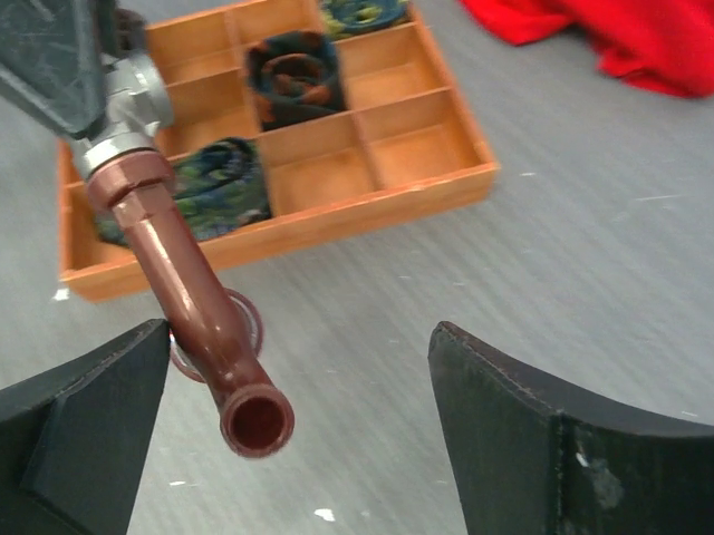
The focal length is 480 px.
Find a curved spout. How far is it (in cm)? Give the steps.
Position in the image: (128, 184)
Endpoints: (117, 158), (278, 448)
Apparent size = √((278 - 117)² + (448 - 158)²) = 332 px
Physical size ≈ 9.6 cm
Distance from the camera = focal length × physical size / apparent size = 480 × 9.6 / 332 = 13.9 cm
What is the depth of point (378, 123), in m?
0.418
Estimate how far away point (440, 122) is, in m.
0.434
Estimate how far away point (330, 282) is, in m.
0.392
